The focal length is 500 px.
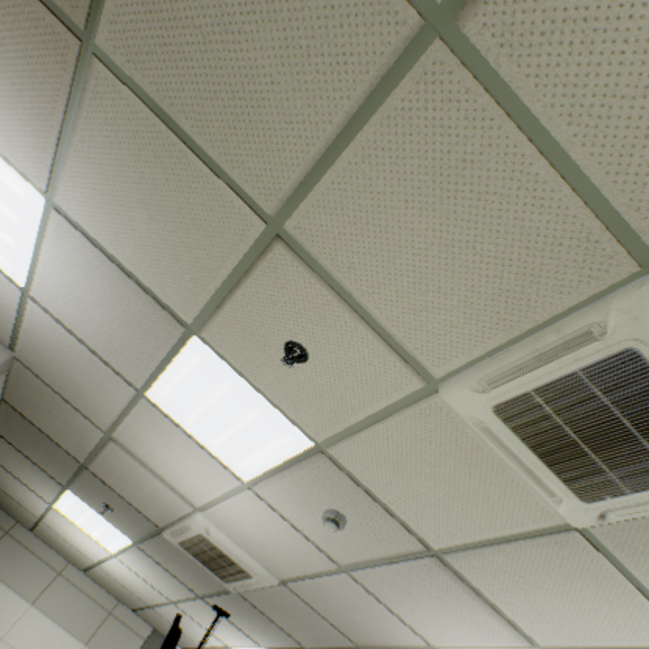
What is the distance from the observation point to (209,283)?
8.34ft

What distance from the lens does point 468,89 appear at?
4.86ft

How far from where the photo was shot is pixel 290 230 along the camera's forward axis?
2.11 metres

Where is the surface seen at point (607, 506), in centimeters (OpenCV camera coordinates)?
(124, 79, 210)

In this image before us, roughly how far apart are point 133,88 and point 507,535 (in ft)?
9.21

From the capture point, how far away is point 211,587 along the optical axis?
5.50 metres

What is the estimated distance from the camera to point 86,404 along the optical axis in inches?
162

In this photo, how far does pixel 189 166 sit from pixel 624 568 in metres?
2.79

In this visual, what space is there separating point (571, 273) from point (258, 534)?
339 cm

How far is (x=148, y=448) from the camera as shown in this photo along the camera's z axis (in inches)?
160

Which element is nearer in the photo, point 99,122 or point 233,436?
point 99,122

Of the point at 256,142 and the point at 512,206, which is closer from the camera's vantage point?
the point at 512,206

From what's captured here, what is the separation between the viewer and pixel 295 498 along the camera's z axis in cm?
345

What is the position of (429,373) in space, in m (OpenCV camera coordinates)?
(0.48, 0.22, 2.23)

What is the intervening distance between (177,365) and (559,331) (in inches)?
88.4

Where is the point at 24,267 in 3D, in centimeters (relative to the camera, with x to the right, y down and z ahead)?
(-189, -36, 328)

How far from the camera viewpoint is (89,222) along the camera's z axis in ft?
8.86

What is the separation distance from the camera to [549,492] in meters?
2.22

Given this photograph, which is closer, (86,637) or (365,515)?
(365,515)

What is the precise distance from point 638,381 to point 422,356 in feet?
2.72

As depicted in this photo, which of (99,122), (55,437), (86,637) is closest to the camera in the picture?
(99,122)

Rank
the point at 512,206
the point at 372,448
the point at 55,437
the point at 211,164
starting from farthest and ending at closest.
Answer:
the point at 55,437 → the point at 372,448 → the point at 211,164 → the point at 512,206

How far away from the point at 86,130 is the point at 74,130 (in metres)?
0.08
